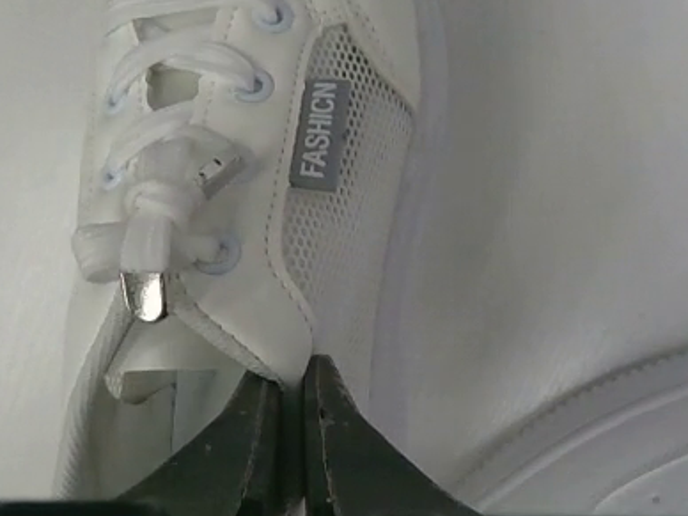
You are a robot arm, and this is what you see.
Prompt: What is the distance between the camera and point x=655, y=282? (in meters)
Response: 0.255

Prompt: How far do you reckon point x=25, y=513 is from point x=123, y=80? (in meters)
Response: 0.124

Prompt: Of point x=25, y=513 and point x=7, y=453, which lies nearer to the camera?
Response: point x=25, y=513

Prompt: From this vantage point, how far off is point x=123, y=80? (in meters)
Response: 0.143

Prompt: Estimate the real-world distance between point x=655, y=282 and point x=467, y=4. (in meters)
Response: 0.125

Prompt: Pick the farther one: point x=467, y=4 or point x=211, y=208.
Response: point x=467, y=4

Prompt: what is distance of point x=190, y=483 to the camera
(in meters)
Response: 0.080

Prompt: Not the pixel distance, the real one: how far is point x=7, y=453 from point x=190, y=483? (in meters)
Response: 0.266

